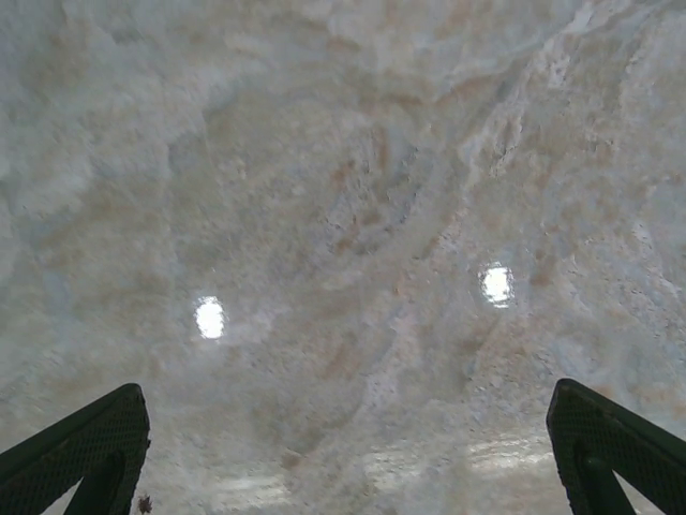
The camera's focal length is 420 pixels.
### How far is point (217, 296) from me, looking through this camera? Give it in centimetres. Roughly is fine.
18cm

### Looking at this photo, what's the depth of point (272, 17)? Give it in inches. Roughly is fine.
8in

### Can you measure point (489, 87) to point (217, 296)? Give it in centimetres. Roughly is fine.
16cm

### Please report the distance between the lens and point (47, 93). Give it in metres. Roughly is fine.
0.19m

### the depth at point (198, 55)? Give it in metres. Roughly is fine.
0.19m

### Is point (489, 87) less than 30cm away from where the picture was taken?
yes

